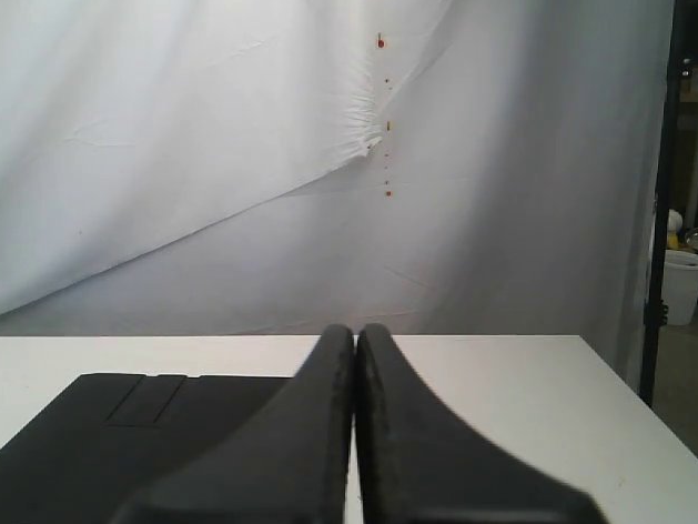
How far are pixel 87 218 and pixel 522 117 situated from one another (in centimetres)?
74.3

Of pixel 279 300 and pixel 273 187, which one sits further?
pixel 279 300

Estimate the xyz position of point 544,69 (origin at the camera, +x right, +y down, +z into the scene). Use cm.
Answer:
(31.4, -30.9, 87.3)

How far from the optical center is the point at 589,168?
3.038 feet

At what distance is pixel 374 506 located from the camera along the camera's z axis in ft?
0.240

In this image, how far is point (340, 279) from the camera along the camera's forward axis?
0.980m

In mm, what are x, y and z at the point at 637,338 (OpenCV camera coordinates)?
(537, 141, 1036)

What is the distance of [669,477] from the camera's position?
47.5cm

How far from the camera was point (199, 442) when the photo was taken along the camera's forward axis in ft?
1.378

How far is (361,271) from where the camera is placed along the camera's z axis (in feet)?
3.202

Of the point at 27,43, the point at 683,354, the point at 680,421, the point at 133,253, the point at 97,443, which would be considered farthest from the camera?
the point at 683,354

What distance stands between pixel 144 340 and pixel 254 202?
0.304m

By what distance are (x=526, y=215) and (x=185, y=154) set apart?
1.918 ft

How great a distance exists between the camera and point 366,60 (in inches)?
33.19

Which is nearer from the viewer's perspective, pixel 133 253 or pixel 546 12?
pixel 546 12

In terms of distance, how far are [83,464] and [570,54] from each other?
85.9 centimetres

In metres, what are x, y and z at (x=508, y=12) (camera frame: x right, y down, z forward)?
(0.249, -0.389, 0.844)

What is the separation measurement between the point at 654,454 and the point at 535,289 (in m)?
0.512

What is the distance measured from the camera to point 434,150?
909 millimetres

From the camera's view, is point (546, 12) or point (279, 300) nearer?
point (546, 12)

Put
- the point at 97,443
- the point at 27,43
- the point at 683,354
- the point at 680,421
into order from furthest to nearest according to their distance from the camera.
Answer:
the point at 683,354 → the point at 680,421 → the point at 27,43 → the point at 97,443

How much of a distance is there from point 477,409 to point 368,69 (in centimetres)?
54.1

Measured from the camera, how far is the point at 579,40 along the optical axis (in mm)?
860
